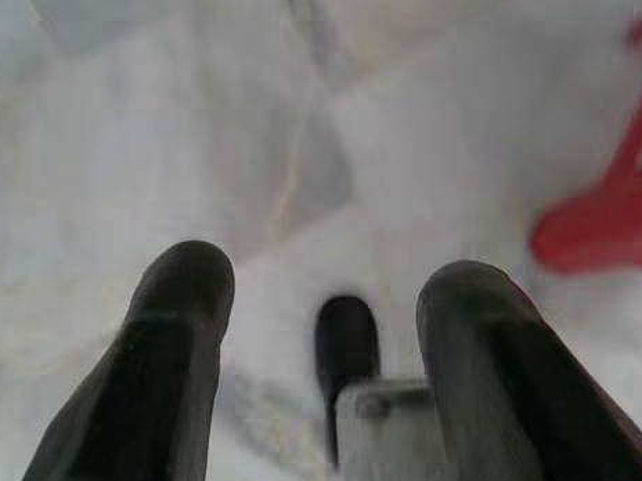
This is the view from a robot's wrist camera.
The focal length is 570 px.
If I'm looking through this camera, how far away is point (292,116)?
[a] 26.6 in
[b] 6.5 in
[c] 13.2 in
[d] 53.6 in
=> [a]
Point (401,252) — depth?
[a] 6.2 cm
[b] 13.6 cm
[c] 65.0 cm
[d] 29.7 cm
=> [c]
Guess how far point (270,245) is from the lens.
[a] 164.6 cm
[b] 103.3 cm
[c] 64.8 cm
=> [c]
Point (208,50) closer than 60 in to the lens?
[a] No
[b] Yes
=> [b]
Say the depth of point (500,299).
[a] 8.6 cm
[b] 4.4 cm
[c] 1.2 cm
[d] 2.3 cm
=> [a]
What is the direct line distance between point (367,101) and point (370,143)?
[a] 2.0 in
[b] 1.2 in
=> [a]
